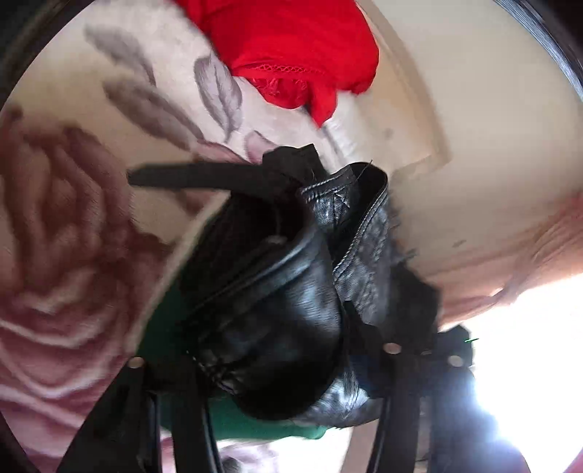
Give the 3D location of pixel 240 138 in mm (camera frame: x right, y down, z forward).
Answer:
(-105, -211, 405)

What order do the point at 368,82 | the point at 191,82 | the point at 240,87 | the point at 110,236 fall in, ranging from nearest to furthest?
the point at 110,236 < the point at 191,82 < the point at 240,87 < the point at 368,82

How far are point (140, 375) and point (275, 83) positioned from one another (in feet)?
2.075

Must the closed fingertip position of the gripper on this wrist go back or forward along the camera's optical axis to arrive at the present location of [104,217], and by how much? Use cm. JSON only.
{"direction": "forward", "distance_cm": 5.3}

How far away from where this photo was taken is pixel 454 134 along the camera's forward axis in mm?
807

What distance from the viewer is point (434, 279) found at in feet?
3.505

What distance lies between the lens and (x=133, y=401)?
50mm

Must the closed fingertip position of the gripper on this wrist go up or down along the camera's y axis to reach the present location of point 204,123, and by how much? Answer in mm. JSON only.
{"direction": "up", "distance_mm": 247}

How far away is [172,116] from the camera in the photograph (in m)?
0.276

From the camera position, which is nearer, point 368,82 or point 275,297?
point 275,297

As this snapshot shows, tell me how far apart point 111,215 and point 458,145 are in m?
1.321

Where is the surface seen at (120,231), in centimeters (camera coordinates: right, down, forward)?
(-19.6, -1.5, 19.9)

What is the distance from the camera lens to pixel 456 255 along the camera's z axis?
44.03 inches

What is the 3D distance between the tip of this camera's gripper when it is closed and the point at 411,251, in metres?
1.425

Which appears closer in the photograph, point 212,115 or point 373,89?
point 212,115

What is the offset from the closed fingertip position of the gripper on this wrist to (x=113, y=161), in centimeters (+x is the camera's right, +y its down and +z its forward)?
(-22.0, -13.7, 6.5)

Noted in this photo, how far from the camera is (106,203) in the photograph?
0.615ft

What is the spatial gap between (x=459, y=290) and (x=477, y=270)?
188mm

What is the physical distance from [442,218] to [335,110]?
98.2 cm

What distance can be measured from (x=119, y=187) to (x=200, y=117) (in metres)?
0.201

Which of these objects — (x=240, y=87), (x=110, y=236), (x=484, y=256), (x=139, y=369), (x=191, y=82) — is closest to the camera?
(x=139, y=369)

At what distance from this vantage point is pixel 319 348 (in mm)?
97

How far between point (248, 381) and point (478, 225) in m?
1.573

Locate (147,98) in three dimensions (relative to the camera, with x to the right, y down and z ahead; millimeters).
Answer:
(-226, -227, 236)

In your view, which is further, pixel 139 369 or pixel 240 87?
pixel 240 87

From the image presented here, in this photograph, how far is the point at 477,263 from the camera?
3.131 feet

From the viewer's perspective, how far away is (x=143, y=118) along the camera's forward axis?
9.11 inches
